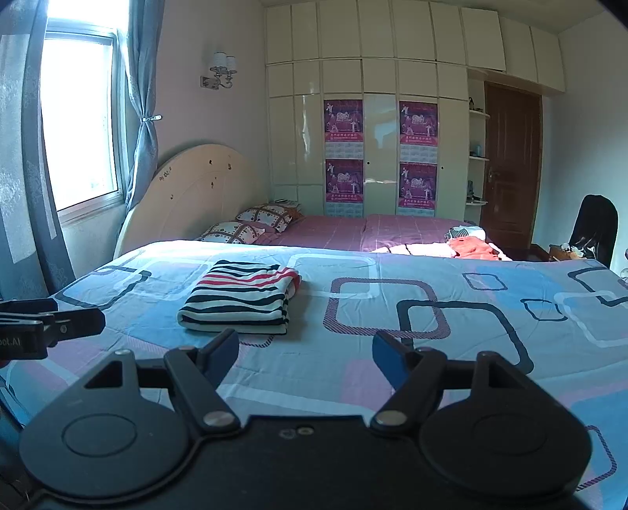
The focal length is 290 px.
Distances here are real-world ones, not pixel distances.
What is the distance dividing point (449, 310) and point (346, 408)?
1.153ft

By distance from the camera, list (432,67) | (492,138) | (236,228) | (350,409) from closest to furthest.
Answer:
(350,409), (236,228), (432,67), (492,138)

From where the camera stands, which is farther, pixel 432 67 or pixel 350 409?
pixel 432 67

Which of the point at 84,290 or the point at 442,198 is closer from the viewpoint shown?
the point at 84,290

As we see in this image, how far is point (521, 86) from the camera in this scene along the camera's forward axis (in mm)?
2153

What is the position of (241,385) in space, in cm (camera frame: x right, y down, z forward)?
(-10.5, 18.0, 41.8)

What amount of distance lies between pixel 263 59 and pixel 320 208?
1.743 metres

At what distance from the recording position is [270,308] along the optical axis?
1.802ft

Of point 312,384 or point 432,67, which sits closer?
point 312,384

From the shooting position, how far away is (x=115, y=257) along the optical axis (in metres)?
1.171

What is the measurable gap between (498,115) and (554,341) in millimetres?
3362

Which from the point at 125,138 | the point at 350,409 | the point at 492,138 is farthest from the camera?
the point at 492,138

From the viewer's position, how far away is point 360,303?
63.8 cm

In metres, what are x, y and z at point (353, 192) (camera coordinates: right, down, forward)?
(0.451, -0.782, 2.901)

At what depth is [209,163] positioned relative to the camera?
5.956 ft

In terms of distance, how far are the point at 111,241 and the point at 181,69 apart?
1.175 metres

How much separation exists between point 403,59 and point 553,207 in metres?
2.425

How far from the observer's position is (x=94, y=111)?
96.5 cm

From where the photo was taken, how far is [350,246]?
6.002 feet

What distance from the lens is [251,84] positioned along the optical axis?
229.0 centimetres

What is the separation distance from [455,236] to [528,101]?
8.403 feet

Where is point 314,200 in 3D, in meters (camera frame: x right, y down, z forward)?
(0.059, -0.716, 3.017)

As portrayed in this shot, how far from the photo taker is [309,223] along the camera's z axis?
7.639 feet
